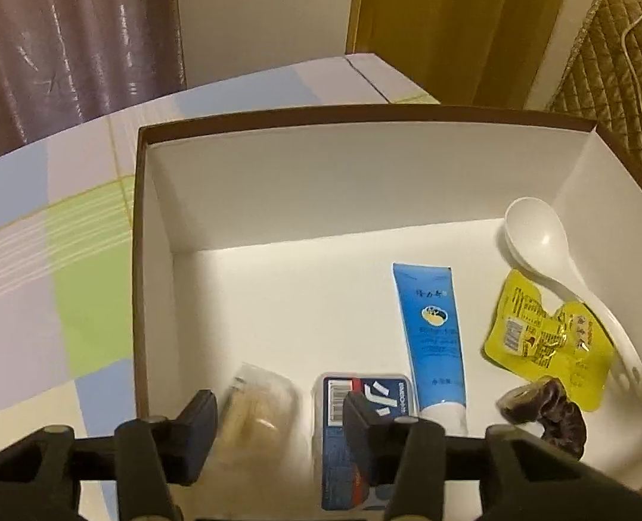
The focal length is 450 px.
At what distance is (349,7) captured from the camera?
512 millimetres

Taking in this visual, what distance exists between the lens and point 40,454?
0.247 ft

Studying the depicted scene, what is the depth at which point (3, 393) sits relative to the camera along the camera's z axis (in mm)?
234

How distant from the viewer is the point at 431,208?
344mm

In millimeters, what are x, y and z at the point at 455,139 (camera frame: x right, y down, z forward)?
(93, -84, 289)

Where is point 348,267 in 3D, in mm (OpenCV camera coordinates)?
(20, 5, 327)

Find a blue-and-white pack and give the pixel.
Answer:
[334, 408]

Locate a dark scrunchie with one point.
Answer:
(555,411)

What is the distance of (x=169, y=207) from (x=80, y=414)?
147 millimetres

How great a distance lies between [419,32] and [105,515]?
66.7 cm

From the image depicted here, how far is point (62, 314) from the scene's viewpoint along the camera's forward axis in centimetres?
27.8

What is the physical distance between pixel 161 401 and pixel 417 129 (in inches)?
8.69

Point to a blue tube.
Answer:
(430, 331)

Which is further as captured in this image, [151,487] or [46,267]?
[46,267]

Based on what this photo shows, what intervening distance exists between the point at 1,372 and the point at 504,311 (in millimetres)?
361

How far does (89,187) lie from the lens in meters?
0.356

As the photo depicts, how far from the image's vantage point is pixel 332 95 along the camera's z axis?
1.558 ft

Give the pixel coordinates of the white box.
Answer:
(147, 247)

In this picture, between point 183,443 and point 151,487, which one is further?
point 183,443

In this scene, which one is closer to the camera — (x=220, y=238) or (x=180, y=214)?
(x=180, y=214)

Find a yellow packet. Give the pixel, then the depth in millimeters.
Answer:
(549, 340), 289 millimeters

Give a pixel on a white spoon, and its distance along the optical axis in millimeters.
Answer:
[537,239], 346 millimeters

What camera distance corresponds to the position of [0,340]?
25.7cm
